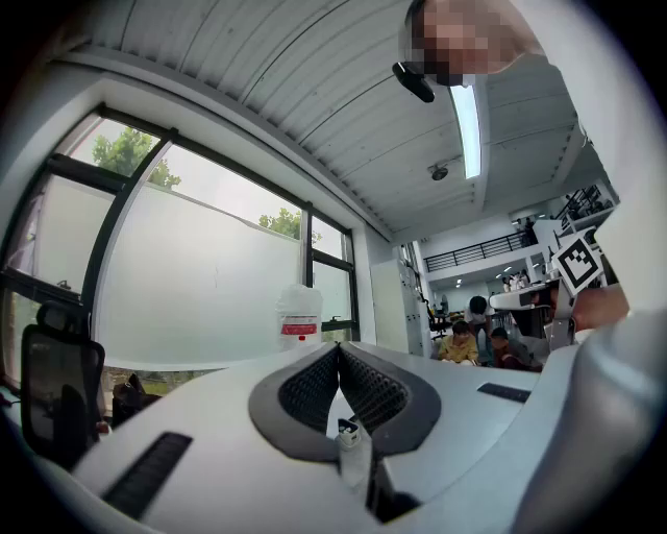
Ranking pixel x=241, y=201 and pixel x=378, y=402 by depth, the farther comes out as pixel x=241, y=201.
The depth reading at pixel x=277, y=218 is 1.6 metres.
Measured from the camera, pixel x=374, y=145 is 1.5 metres away.
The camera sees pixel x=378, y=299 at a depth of 2.0 metres.
